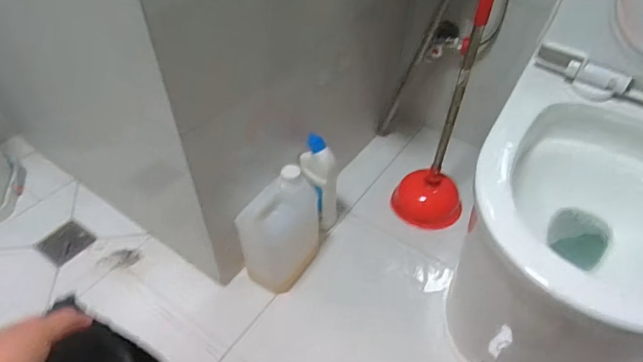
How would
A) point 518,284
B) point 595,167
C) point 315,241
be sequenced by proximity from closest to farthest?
point 518,284 → point 595,167 → point 315,241

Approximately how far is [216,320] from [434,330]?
41.9cm

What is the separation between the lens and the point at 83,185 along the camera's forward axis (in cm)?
111.3

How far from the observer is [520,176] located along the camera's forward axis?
29.60 inches

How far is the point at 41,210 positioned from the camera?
1.053m

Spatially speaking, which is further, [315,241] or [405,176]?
[405,176]

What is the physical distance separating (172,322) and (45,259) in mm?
362

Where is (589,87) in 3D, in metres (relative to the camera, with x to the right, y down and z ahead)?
(0.427, -0.149, 0.711)

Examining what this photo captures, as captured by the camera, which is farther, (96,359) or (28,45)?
(28,45)

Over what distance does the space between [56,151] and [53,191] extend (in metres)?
0.141

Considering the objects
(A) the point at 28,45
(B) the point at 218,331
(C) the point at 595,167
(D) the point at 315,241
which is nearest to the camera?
(C) the point at 595,167

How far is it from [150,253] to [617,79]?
93.0cm

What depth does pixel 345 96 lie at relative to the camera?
40.49 inches

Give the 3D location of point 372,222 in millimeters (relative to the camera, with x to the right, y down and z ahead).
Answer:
(118, 97, 1034)

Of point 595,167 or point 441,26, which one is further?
point 441,26

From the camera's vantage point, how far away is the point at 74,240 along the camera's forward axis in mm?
1005

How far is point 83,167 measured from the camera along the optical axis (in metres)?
1.184

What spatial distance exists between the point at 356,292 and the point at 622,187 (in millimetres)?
510

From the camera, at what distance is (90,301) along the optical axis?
32.60 inches

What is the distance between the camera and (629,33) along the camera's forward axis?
0.650 m

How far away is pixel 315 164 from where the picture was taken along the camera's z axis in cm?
88.4

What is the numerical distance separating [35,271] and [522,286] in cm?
95.2

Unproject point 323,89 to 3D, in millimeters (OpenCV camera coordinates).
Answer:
(4, -200, 978)
